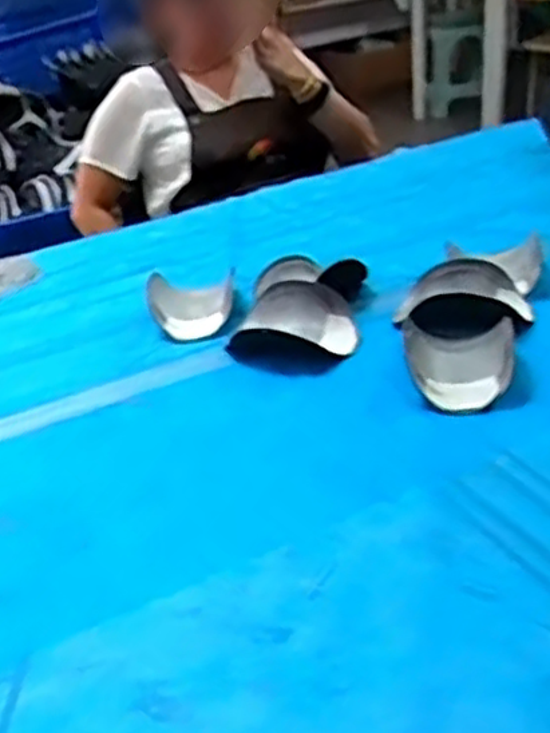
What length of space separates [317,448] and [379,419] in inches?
2.78

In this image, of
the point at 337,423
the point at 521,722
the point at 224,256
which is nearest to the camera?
the point at 521,722

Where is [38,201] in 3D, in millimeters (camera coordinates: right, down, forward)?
(-765, -532, 2781)

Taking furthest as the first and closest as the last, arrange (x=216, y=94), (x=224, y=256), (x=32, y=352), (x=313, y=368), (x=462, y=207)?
(x=216, y=94) → (x=462, y=207) → (x=224, y=256) → (x=32, y=352) → (x=313, y=368)

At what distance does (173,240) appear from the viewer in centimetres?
124.3

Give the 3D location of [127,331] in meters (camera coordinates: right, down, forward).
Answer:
(-0.172, -0.041, 1.003)

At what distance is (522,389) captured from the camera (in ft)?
2.650

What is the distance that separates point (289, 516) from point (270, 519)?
0.049 feet

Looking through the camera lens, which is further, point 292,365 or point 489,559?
point 292,365

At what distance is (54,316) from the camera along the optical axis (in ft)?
3.514

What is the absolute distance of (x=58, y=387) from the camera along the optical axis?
929mm

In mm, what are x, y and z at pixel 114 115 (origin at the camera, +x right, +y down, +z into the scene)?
(-319, -496, 1728)

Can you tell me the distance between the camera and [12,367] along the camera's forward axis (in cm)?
96.9

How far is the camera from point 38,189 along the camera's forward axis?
2786 mm

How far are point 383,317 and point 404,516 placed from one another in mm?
365

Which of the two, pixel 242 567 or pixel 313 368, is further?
pixel 313 368

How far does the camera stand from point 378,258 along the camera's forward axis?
1.161 metres

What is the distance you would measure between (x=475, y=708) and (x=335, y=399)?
0.367 m

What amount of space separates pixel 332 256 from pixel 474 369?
0.390 metres

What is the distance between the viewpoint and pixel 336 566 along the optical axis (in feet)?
2.048

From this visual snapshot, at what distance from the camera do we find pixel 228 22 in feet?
5.071

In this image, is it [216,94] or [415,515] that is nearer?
[415,515]

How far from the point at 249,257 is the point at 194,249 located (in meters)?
0.114
